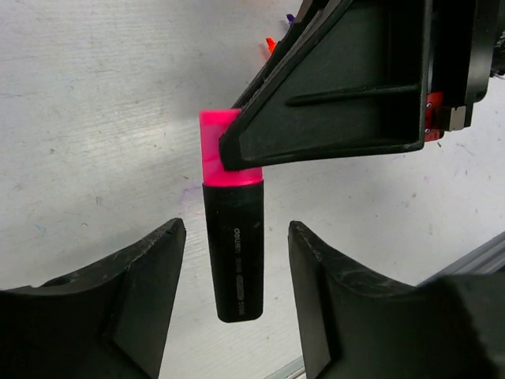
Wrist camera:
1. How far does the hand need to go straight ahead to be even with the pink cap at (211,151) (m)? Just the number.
0.013
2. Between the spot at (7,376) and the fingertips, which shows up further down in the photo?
the spot at (7,376)
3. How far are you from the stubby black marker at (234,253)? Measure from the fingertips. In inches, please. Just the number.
0.5
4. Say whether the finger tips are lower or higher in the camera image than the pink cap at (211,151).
lower
